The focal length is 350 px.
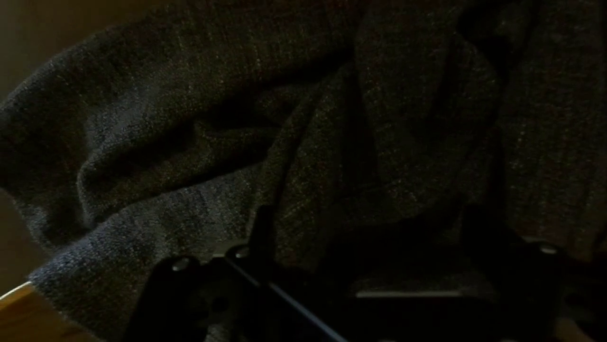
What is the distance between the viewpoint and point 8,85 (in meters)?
0.34

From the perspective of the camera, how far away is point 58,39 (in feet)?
1.09

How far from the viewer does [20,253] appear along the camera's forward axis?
13.87 inches

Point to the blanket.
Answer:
(403, 118)

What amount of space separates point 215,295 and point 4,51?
0.38 meters

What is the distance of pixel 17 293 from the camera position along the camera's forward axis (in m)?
0.24

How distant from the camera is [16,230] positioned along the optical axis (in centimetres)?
35.2

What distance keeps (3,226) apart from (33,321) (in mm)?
119

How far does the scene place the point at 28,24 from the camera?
0.33 metres

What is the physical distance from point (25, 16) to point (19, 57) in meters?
0.04

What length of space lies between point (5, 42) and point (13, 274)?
9.02 inches

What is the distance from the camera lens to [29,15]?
0.33 meters

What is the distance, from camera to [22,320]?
0.28 m

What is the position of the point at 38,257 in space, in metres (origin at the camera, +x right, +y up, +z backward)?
(-0.271, -0.086, -0.353)

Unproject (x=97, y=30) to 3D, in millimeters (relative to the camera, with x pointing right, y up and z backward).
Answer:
(-198, 136, -332)
